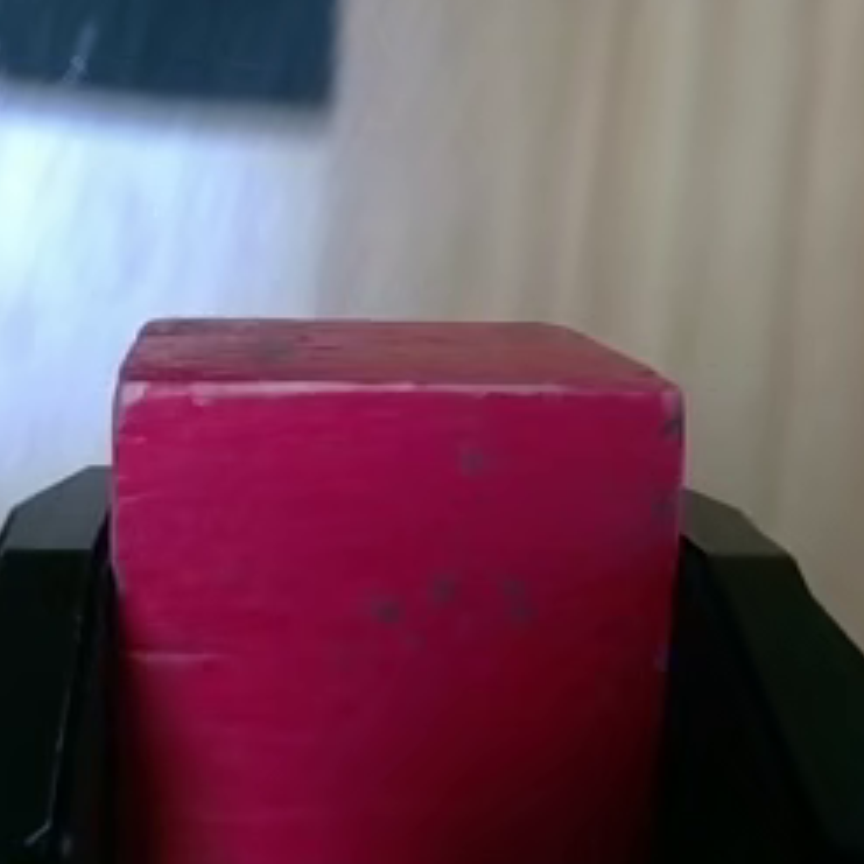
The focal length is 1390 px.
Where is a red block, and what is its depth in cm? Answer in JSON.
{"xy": [390, 606], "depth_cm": 10.0}
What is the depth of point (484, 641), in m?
0.101
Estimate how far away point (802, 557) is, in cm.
16.8
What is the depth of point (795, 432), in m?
0.168
